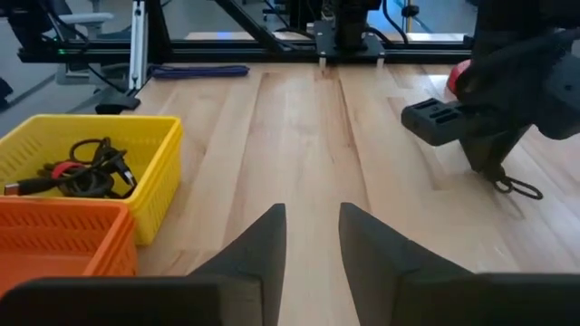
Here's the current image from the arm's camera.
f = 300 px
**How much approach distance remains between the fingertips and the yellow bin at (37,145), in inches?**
It's 6.6in.

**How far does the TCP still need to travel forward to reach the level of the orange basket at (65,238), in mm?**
Still 86mm.

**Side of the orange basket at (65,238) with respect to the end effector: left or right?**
I'd say left.

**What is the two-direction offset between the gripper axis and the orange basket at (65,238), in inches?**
You'd move 6.9in left and 2.8in down.

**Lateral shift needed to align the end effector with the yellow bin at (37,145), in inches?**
9.8in left, roughly.

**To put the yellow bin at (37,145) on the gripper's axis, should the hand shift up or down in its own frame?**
Shift down.

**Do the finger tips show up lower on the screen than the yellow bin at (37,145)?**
Yes.

